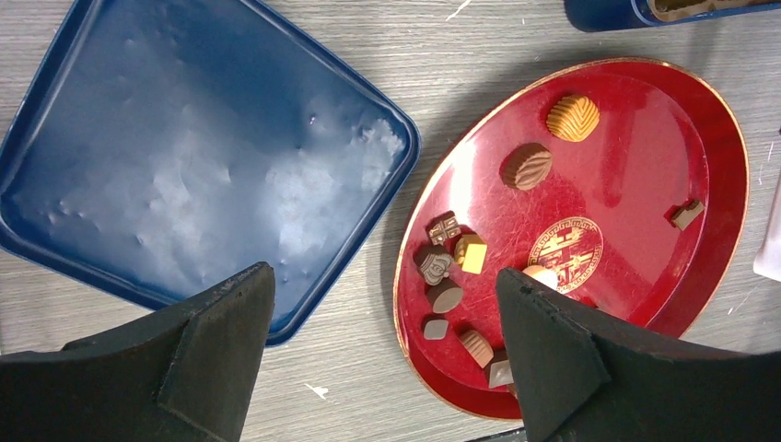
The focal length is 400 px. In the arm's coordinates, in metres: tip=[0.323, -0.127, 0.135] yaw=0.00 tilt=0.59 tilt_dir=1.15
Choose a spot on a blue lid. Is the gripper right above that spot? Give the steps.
Blue lid: at (207, 154)
Where the gripper would land: (337, 191)
Gap right in the picture ≈ -0.075 m
Gap up in the picture ≈ 0.028 m
Picture right, in the arm's axes = (cos(yaw), sin(yaw)) = (cos(0.00), sin(0.00)) = (1.000, 0.000)
Picture up, in the arm's axes = (-sin(yaw), cos(yaw)) = (0.000, 1.000)
Move = gap right × picture right + gap up × picture up = -0.075 × (1.000, 0.000) + 0.028 × (0.000, 1.000) = (-0.075, 0.028) m
New position = tip + move = (0.323, -0.127) + (-0.075, 0.028) = (0.248, -0.099) m
Length of the move = √((-0.075)² + 0.028²) = 0.080 m
Lined up (within 0.02 m)? 0.080 ≥ 0.02, so no
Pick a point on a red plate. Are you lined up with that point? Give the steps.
Red plate: at (659, 158)
Where the gripper would land: (337, 191)
Gap right in the picture ≈ 0.255 m
Gap up in the picture ≈ 0.010 m
Picture right, in the arm's axes = (cos(yaw), sin(yaw)) = (cos(0.00), sin(0.00)) = (1.000, 0.000)
Picture up, in the arm's axes = (-sin(yaw), cos(yaw)) = (0.000, 1.000)
Move = gap right × picture right + gap up × picture up = 0.255 × (1.000, 0.000) + 0.010 × (0.000, 1.000) = (0.255, 0.010) m
New position = tip + move = (0.323, -0.127) + (0.255, 0.010) = (0.578, -0.117) m
Length of the move = √(0.255² + 0.010²) = 0.255 m
Lined up (within 0.02 m)? 0.255 ≥ 0.02, so no
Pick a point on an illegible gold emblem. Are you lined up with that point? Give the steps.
Illegible gold emblem: at (567, 248)
Where the gripper would land: (337, 191)
Gap right in the picture ≈ 0.184 m
Gap up in the picture ≈ -0.060 m
Picture right, in the arm's axes = (cos(yaw), sin(yaw)) = (cos(0.00), sin(0.00)) = (1.000, 0.000)
Picture up, in the arm's axes = (-sin(yaw), cos(yaw)) = (0.000, 1.000)
Move = gap right × picture right + gap up × picture up = 0.184 × (1.000, 0.000) + (-0.060) × (0.000, 1.000) = (0.184, -0.060) m
New position = tip + move = (0.323, -0.127) + (0.184, -0.060) = (0.507, -0.187) m
Length of the move = √(0.184² + (-0.060)²) = 0.194 m
Lined up (within 0.02 m)? 0.194 ≥ 0.02, so no
